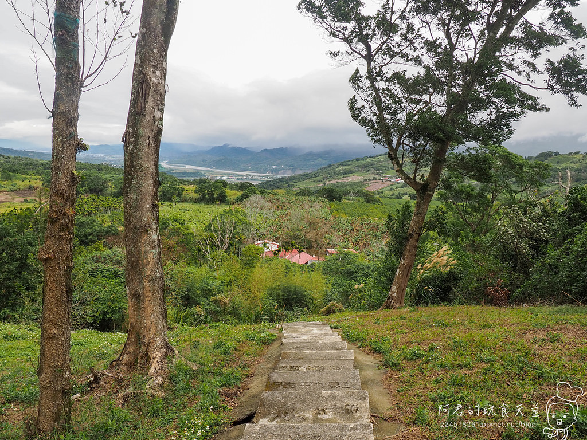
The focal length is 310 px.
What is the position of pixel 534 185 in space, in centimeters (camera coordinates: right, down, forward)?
(1400, -201, 1791)

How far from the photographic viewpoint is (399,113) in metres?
9.06

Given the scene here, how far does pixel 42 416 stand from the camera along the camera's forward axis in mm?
2912

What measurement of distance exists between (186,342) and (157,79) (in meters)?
4.63

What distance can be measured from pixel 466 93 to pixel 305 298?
1022 cm

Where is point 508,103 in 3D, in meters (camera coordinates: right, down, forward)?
(5.38, -2.92, 7.73)

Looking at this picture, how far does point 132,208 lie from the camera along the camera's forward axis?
415cm

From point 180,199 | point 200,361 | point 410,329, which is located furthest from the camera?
point 180,199

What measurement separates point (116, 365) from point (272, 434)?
2791mm

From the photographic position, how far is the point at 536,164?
1775cm

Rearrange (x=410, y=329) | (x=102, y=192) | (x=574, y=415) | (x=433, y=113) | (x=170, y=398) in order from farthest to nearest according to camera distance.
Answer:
(x=102, y=192), (x=433, y=113), (x=410, y=329), (x=170, y=398), (x=574, y=415)

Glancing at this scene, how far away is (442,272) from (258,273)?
7.46 meters

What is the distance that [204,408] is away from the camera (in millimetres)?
3480

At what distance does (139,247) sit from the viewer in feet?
13.7

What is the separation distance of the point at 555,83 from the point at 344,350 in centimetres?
918

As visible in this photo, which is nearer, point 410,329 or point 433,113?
point 410,329

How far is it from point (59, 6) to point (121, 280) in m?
13.2

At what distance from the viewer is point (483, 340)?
442cm

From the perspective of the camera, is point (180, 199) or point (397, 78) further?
point (180, 199)

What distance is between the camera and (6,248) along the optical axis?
47.9 ft

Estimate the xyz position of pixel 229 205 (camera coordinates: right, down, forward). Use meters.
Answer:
(-14.04, -3.06, 67.12)

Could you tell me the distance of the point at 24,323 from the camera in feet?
40.0

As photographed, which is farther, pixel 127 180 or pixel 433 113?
pixel 433 113
